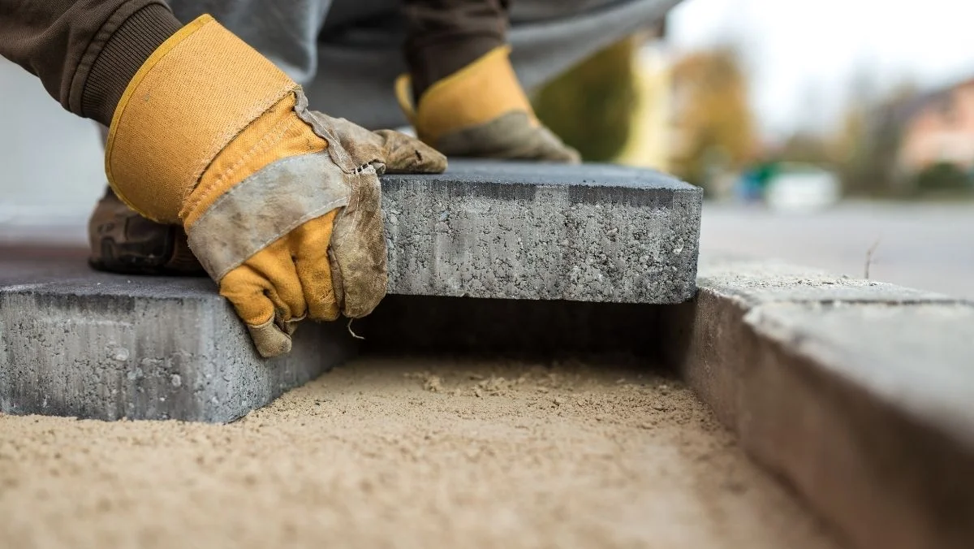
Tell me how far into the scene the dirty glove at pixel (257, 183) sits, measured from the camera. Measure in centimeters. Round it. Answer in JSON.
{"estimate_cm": 63}

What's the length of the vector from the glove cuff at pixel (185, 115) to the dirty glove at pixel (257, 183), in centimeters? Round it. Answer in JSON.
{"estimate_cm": 6}

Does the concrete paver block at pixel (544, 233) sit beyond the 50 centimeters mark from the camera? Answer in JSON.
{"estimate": true}

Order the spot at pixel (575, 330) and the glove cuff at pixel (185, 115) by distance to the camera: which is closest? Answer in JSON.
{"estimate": "glove cuff at pixel (185, 115)"}

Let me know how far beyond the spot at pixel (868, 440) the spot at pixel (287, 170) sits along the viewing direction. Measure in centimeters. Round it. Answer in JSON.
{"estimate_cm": 14}

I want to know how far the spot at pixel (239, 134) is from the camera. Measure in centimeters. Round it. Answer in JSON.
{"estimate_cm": 63}

